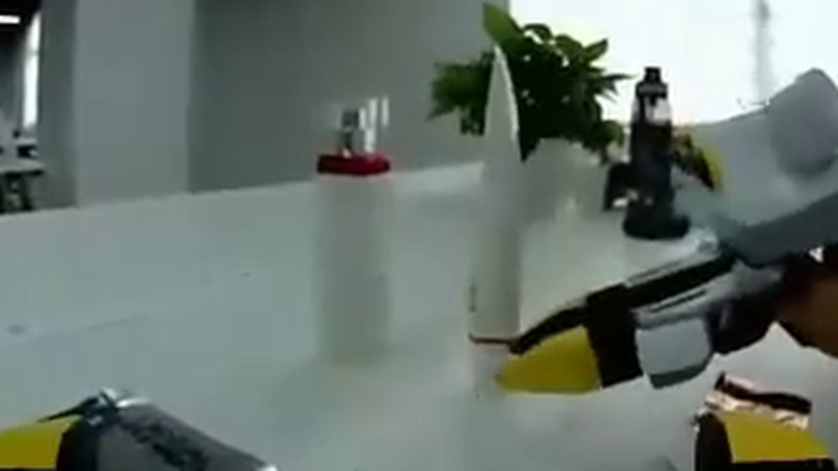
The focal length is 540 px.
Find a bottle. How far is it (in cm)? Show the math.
Pixel: (352, 172)
Endpoints: (319, 230), (390, 230)
Size in pixels = 390 - 319 = 71 px
True size ≈ 4.4 cm
Distance = focal length * true size / size in pixels = 540 * 4.4 / 71 = 33.5 cm
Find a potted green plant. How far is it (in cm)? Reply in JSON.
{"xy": [557, 75], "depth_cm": 89.9}
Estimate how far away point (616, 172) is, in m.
0.906
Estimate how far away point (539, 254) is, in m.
0.618
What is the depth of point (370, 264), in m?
0.331
